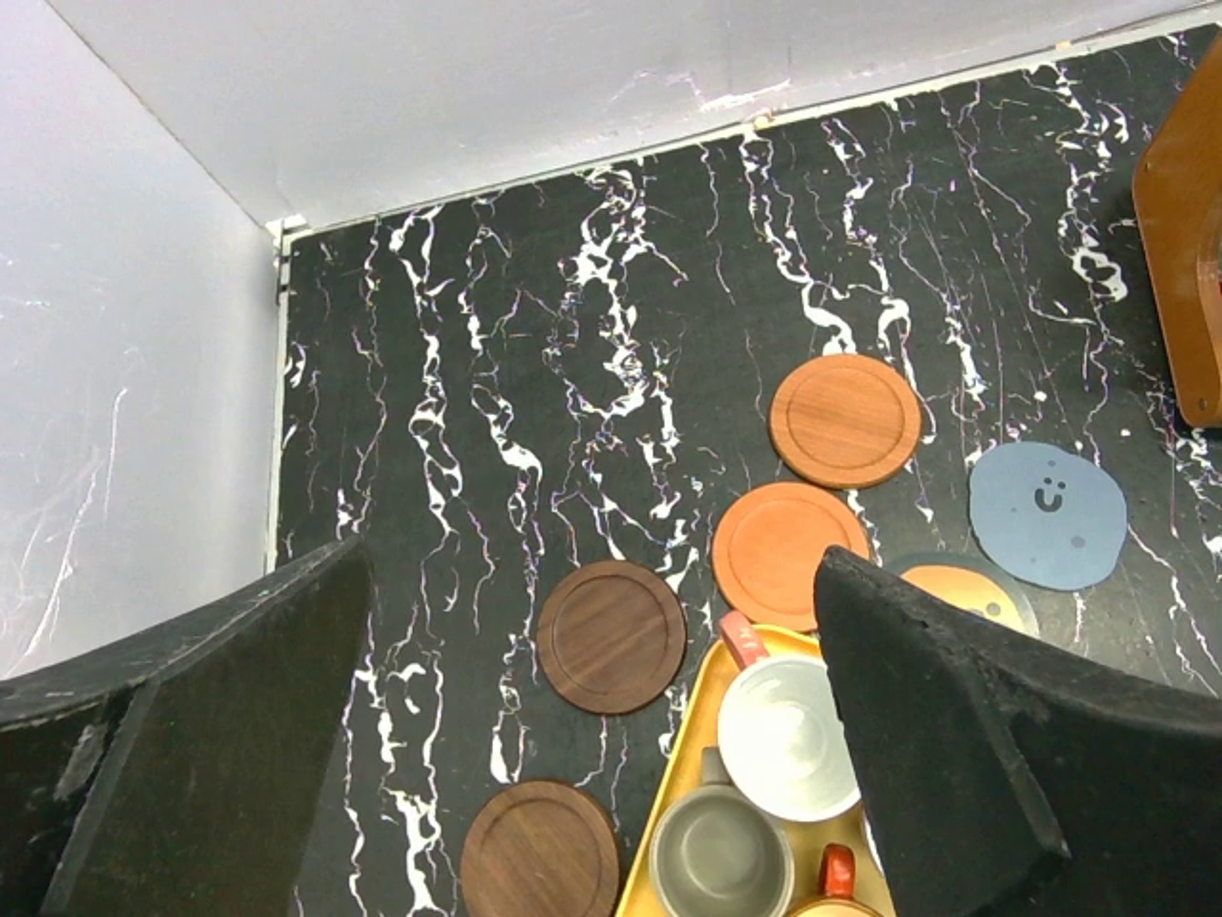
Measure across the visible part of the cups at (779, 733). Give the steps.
Physical size ~ 9.0 cm
Edges: (749, 622), (803, 821)
Size in the image = sqrt((803 - 749)**2 + (821 - 622)**2) = 206 px
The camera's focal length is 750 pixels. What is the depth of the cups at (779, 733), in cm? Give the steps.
Distance = focal length * physical size / size in the image = 750 * 9.0 / 206 = 32.8 cm
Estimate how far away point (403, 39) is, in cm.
49.3
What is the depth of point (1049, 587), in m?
0.41
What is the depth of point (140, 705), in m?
0.08
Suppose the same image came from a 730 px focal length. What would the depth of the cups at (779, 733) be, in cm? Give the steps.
Distance = focal length * physical size / size in the image = 730 * 9.0 / 206 = 31.9 cm
